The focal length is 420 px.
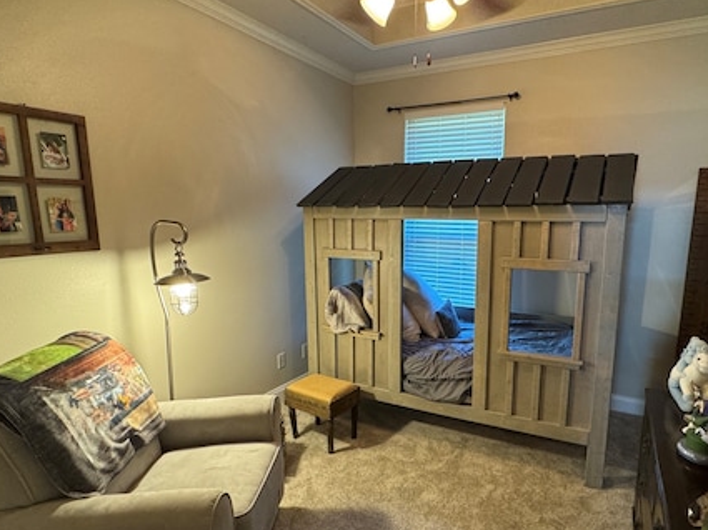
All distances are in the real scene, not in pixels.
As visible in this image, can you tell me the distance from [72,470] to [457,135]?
3203 mm

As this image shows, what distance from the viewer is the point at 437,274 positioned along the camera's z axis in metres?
3.40

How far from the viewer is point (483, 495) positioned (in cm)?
206

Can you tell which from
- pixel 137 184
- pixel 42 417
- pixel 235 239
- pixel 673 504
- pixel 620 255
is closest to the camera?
pixel 673 504

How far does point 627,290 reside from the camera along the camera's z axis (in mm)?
2767

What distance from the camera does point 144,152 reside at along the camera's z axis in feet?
8.05

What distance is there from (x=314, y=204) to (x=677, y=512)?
7.86 feet

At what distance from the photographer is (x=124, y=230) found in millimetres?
2375

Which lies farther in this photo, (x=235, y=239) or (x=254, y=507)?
(x=235, y=239)

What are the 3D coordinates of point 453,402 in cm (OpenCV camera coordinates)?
(63, 85, 247)

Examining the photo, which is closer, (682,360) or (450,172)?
(682,360)

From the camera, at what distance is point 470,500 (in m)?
2.04

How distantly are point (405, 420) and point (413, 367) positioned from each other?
55 centimetres

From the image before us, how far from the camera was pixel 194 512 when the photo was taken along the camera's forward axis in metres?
1.31

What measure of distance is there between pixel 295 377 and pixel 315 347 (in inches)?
23.0

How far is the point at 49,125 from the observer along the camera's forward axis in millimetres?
2071

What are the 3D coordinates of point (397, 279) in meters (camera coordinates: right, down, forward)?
(0.29, 0.09, 2.57)

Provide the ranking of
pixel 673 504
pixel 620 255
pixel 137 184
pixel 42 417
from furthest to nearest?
pixel 137 184 → pixel 620 255 → pixel 42 417 → pixel 673 504

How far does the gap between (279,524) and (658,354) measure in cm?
269

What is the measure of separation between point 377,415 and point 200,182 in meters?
1.96

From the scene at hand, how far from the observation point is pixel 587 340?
2.02 meters

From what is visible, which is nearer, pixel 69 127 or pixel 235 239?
pixel 69 127

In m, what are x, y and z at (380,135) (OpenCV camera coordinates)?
(0.28, -1.16, 3.85)
